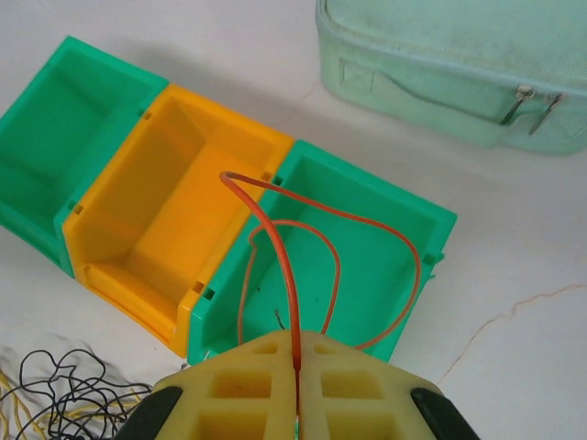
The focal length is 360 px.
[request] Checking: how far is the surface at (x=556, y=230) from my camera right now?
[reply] 28.9 cm
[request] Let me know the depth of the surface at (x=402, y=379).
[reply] 6.7 cm
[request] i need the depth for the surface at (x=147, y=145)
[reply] 28.8 cm
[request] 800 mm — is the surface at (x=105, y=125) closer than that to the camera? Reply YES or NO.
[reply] YES
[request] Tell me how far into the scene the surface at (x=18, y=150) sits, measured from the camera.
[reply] 32.2 cm
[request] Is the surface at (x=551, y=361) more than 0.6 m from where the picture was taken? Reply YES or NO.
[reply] NO
